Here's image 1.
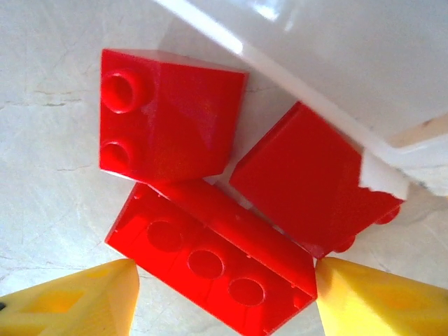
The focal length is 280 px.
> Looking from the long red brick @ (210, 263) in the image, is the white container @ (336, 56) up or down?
up
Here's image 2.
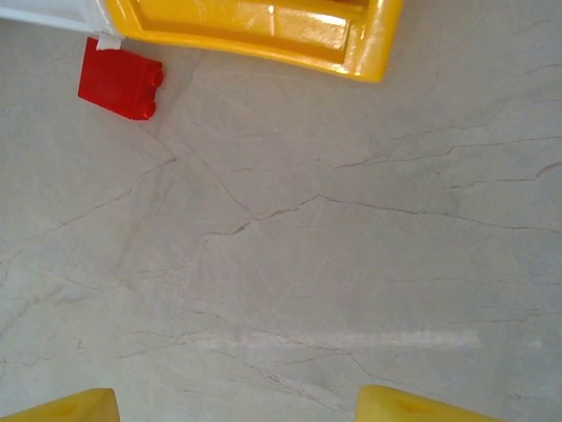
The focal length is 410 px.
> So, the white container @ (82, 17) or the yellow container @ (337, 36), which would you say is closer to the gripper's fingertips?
yellow container
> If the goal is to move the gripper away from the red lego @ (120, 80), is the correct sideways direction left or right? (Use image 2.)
right
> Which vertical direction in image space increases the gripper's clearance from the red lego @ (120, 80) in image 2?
down
